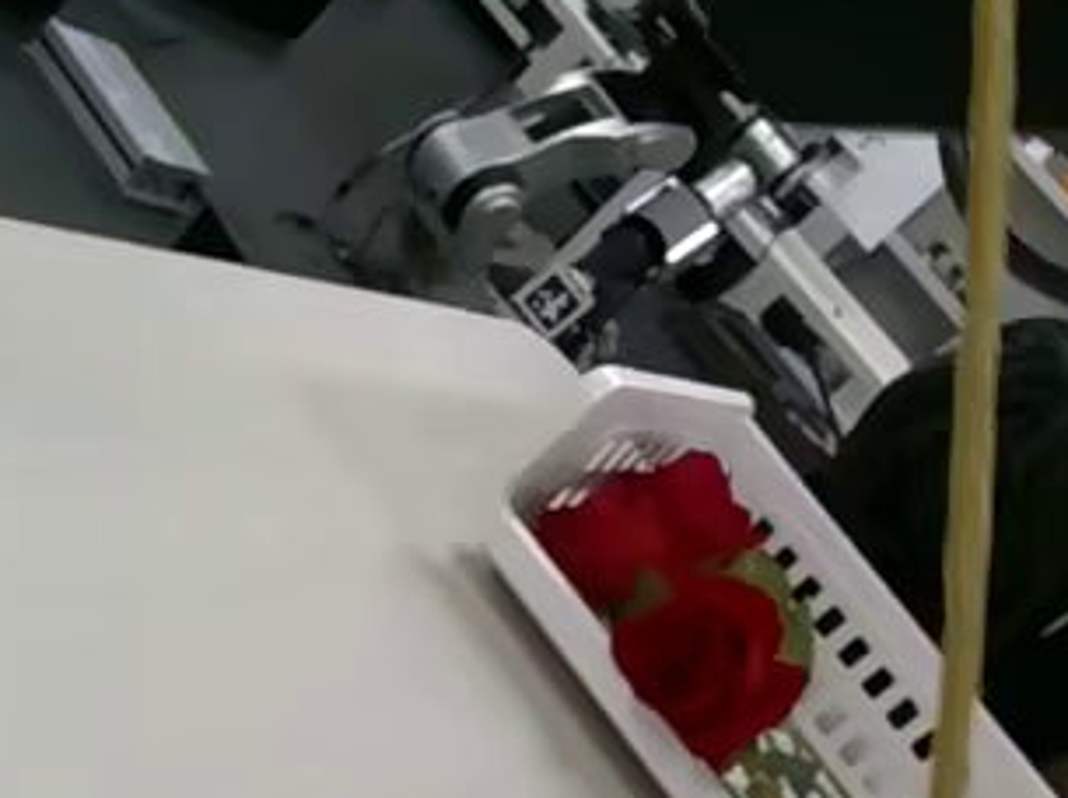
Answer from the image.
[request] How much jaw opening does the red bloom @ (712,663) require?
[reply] 7.8 centimetres
